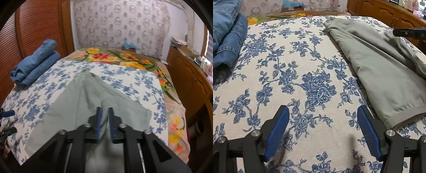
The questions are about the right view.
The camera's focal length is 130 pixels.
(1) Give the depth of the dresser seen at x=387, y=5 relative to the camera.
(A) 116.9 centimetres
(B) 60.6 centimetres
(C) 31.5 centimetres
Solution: (A)
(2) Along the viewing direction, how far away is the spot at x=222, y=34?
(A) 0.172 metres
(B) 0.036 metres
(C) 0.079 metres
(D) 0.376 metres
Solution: (A)
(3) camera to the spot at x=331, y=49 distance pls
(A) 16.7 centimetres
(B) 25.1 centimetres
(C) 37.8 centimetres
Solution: (B)
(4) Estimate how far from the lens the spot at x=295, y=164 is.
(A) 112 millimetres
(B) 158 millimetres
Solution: (A)
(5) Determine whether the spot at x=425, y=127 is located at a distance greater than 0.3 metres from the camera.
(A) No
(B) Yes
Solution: (A)
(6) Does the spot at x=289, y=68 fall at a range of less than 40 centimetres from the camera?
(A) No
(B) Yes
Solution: (B)
